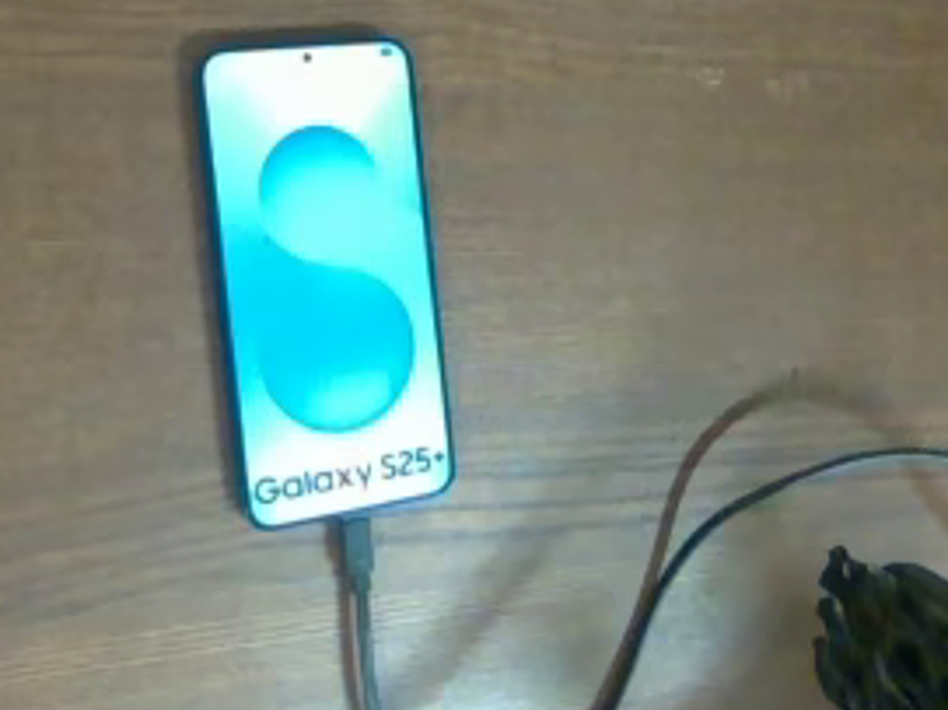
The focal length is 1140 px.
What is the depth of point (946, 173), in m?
0.494
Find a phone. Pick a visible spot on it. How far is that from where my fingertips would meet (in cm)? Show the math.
Where the fingertips would meet: at (323, 613), depth: about 9.5 cm
Phone: at (306, 103), depth: about 37.9 cm
Ahead = object depth - fingertip depth = 37.9 - 9.5 = 28.4 cm
Right of the fingertips: about -0.9 cm
Down from the fingertips: about -7.0 cm
Total distance = sqrt(ahead^2 + right^2 + down^2) = sqrt(28.4^2 + (-0.9)^2 + (-7.0)^2) = 29.3 cm
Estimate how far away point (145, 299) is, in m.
0.369
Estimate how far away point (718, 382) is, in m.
0.447
